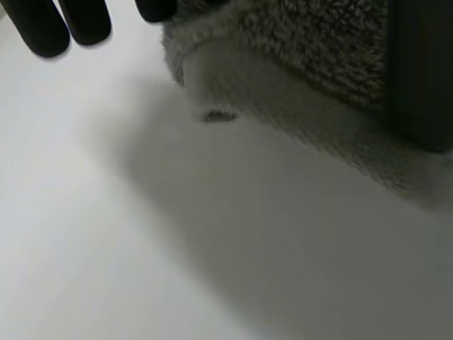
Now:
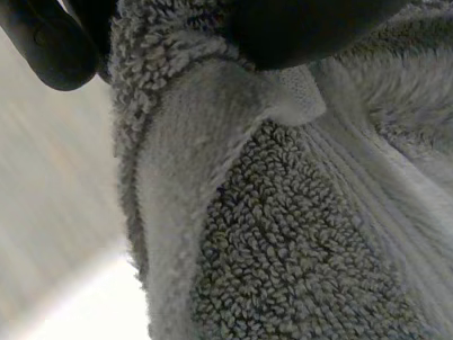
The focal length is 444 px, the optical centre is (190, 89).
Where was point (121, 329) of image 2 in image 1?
out of view
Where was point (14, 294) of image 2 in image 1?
out of view
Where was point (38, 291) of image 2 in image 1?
out of view
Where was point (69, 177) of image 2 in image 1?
out of view
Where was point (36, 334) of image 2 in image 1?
out of view
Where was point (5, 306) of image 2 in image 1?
out of view
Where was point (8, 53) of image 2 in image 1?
out of view
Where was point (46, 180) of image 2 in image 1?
out of view
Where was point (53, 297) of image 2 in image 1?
out of view
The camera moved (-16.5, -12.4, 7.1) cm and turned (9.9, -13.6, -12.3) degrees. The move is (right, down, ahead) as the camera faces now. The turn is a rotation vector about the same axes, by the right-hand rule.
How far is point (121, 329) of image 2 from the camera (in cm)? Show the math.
Match in image 1: out of view, so can't triangulate
Depth by eye ≈ 44.3 cm
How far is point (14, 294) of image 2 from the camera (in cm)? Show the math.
Match in image 1: out of view, so can't triangulate
Depth by eye ≈ 53.5 cm
